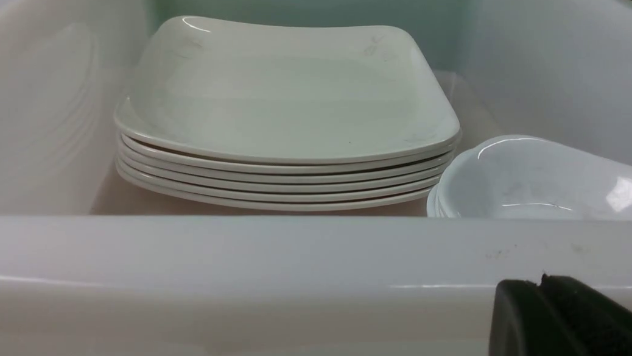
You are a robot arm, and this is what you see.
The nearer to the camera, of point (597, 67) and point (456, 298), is point (456, 298).
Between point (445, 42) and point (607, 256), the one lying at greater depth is point (445, 42).
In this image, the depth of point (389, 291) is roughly 142mm.
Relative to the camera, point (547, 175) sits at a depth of 312mm.
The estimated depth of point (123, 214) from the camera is 375mm.
